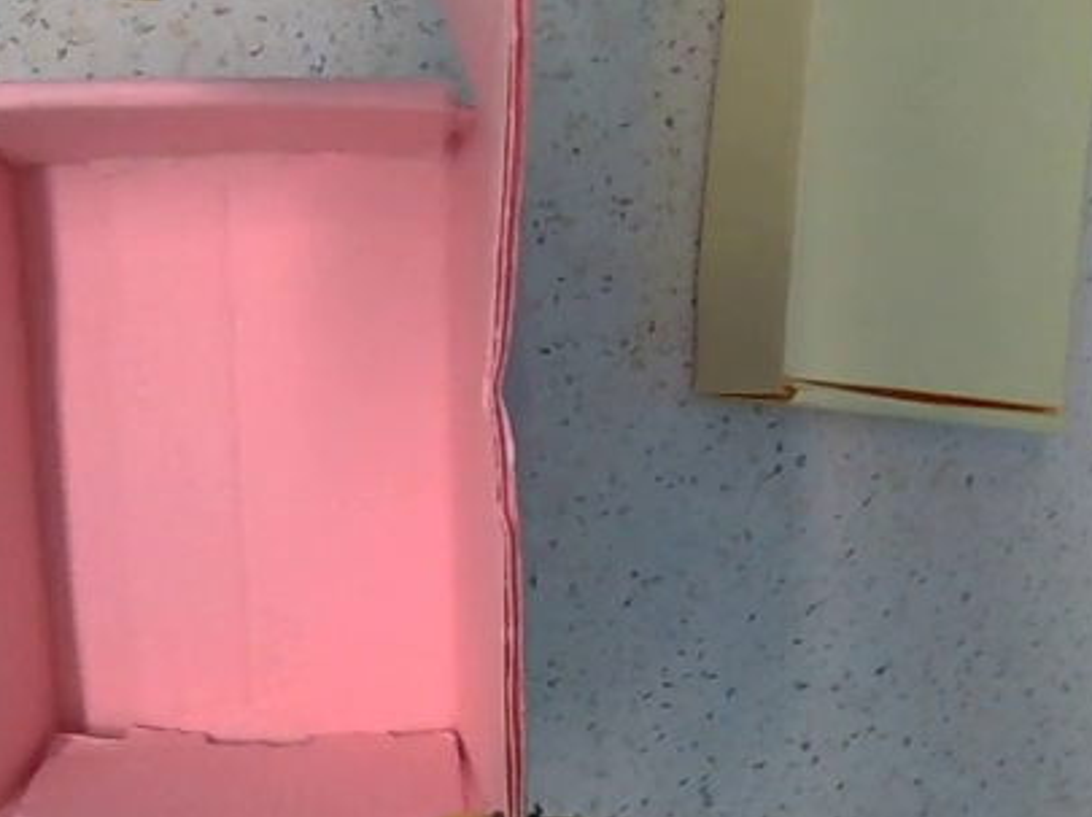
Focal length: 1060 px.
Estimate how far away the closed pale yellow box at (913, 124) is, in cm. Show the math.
Actual size ≈ 11.2 cm
Opposite edges: (712, 104), (1090, 142)
Apparent size = √((1090 - 712)² + (142 - 104)²) = 380 px
Depth = focal length × actual size / apparent size = 1060 × 11.2 / 380 = 31.2 cm
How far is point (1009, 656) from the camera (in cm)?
36.9
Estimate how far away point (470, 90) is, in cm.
28.3
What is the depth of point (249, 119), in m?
0.226
